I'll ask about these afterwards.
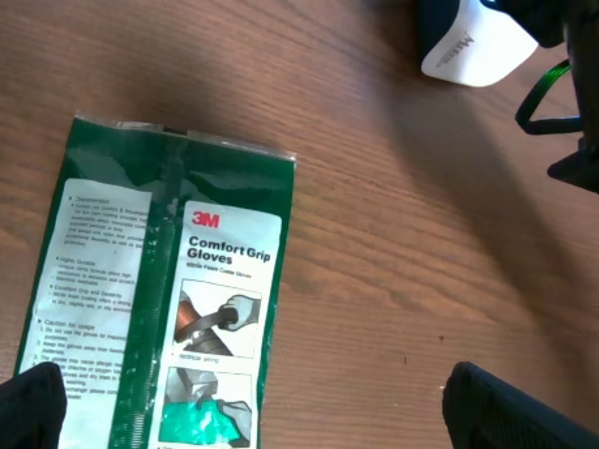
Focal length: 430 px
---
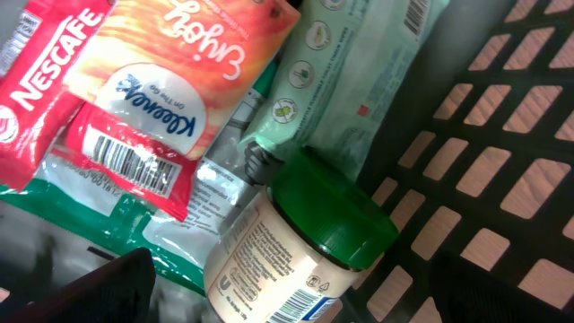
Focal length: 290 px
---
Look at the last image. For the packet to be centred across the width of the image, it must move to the right.
